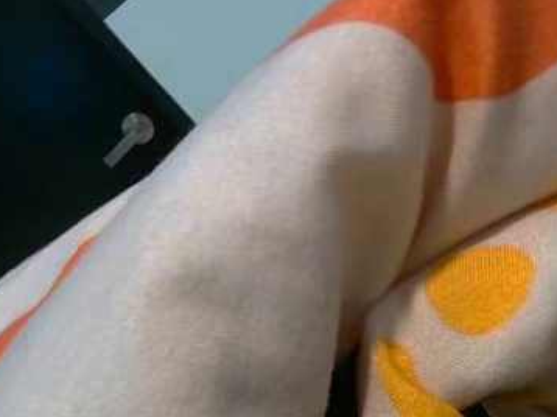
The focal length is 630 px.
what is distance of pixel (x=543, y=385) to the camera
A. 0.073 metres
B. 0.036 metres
A
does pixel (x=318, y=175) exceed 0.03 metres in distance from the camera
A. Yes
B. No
A
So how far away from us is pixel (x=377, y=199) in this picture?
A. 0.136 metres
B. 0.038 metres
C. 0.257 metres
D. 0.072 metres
D
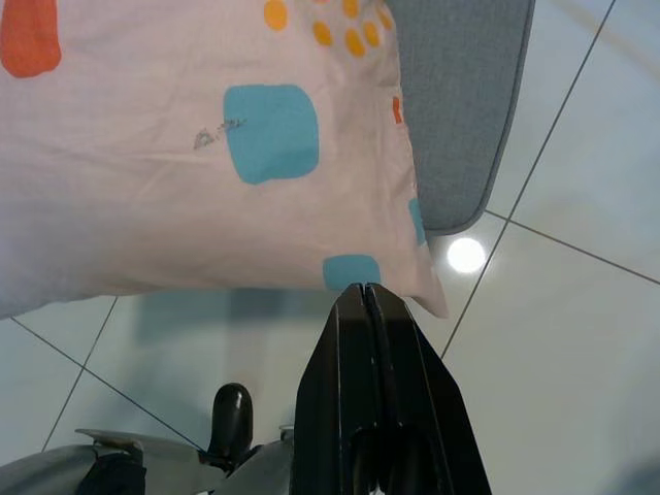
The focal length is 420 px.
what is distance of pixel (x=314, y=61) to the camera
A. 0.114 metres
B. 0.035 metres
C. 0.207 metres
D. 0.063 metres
C
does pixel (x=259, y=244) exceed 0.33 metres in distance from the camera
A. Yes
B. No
B
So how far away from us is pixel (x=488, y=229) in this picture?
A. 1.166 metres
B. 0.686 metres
B
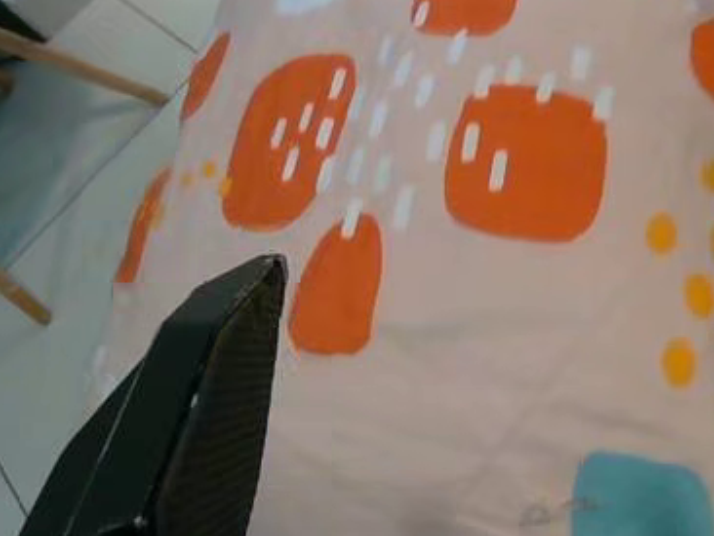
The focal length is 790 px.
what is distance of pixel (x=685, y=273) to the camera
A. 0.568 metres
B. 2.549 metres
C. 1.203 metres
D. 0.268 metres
D
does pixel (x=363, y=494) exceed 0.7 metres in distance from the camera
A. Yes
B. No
B
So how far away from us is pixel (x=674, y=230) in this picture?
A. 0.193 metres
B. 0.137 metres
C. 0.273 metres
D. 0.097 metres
C
